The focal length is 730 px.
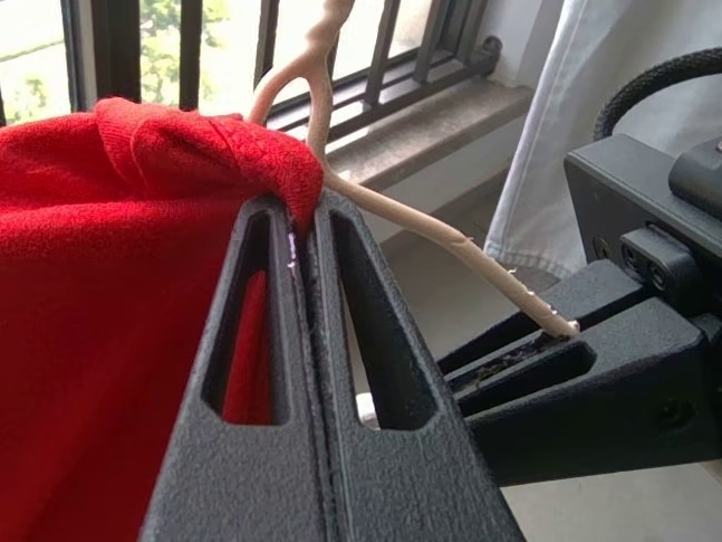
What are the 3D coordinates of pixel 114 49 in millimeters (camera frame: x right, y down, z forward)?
(-286, -258, 800)

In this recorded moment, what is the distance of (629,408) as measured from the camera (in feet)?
0.530

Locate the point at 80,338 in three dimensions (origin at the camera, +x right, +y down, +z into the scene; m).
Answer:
(-0.054, 0.013, 0.135)

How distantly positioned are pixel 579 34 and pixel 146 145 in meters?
0.747

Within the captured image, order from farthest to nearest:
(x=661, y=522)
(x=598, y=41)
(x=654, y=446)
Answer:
(x=661, y=522), (x=598, y=41), (x=654, y=446)

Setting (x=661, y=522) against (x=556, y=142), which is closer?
(x=556, y=142)

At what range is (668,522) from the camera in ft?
3.941

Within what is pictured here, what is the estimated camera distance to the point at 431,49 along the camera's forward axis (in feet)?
4.391

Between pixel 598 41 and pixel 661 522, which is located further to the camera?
pixel 661 522

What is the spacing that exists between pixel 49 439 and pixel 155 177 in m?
0.057

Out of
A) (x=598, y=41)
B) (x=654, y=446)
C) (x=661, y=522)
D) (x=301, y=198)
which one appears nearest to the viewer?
(x=301, y=198)

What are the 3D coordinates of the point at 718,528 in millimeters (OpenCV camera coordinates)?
(527, 385, 1217)

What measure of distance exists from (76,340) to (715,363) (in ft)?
0.418

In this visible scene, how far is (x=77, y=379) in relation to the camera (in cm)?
13.6

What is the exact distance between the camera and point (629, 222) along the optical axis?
0.609 feet

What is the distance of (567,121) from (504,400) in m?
0.729

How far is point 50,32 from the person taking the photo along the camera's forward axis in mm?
780

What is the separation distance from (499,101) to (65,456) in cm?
145.7

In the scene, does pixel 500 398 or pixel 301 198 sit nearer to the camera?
pixel 301 198

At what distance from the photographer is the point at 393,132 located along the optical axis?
4.406 ft

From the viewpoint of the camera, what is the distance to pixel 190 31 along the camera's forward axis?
2.801 feet

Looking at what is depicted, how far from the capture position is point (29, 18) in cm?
74.8

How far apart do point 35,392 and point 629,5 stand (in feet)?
2.502
